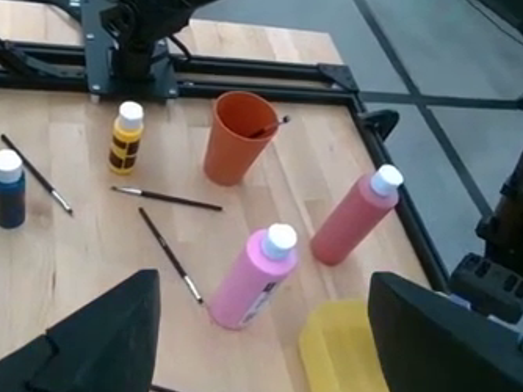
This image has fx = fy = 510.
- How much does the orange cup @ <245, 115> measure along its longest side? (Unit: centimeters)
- It measures roughly 11.9 centimeters.
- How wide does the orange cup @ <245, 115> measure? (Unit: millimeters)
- Probably around 70 millimeters.
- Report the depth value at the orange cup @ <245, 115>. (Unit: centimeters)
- It's about 65.1 centimeters away.
